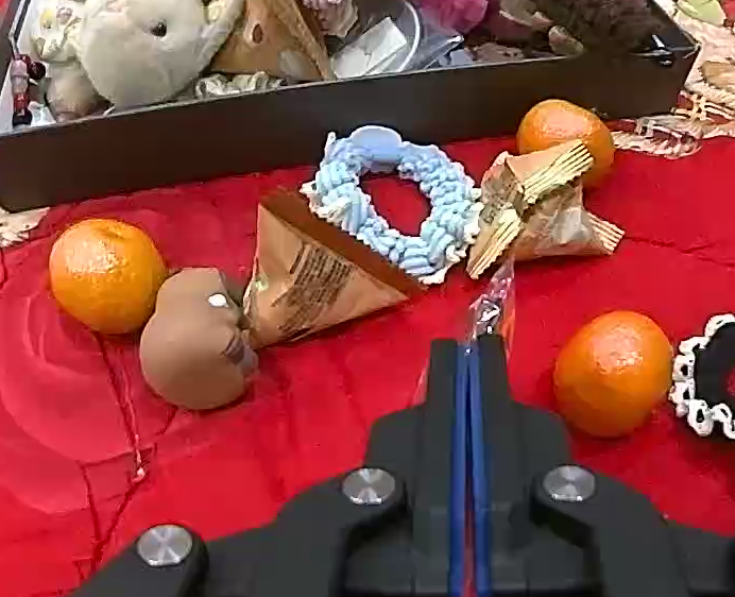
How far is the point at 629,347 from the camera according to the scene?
0.573ft

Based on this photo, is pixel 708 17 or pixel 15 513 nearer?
pixel 15 513

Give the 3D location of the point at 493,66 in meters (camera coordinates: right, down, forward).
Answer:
(0.047, -0.088, 0.233)

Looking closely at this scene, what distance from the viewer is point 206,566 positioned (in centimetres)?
7.6

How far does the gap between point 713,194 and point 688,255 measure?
40mm

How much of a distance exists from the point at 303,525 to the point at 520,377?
0.454 feet

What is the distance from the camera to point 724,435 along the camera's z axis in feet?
0.61

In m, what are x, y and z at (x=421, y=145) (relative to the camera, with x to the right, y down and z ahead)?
(0.021, -0.062, 0.257)

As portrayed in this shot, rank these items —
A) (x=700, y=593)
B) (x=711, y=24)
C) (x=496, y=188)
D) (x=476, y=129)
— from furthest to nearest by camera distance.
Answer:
(x=711, y=24)
(x=476, y=129)
(x=496, y=188)
(x=700, y=593)

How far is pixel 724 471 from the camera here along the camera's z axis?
181mm

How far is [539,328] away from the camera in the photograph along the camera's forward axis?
0.700 ft

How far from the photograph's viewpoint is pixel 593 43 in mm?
229

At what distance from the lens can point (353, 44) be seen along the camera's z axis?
9.96 inches

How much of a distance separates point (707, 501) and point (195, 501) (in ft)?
0.50

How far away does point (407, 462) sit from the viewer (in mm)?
93

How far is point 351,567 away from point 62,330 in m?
0.17

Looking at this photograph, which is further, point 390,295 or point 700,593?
point 390,295
